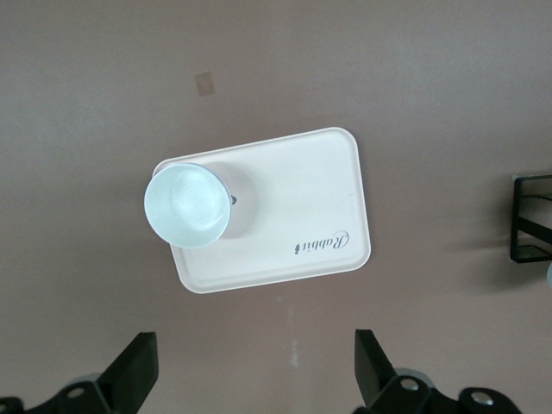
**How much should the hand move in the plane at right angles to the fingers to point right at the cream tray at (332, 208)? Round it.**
right 9cm / up 4cm

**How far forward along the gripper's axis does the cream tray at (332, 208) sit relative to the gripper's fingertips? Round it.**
35cm

